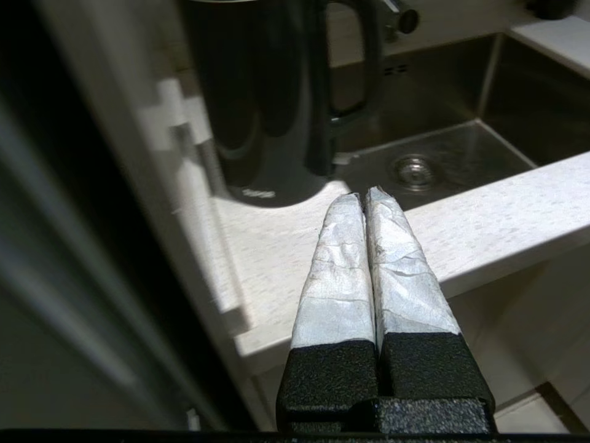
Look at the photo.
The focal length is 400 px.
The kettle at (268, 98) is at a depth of 377 mm.
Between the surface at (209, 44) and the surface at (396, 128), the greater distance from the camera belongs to the surface at (396, 128).
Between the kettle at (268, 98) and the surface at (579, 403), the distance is 1077 mm.
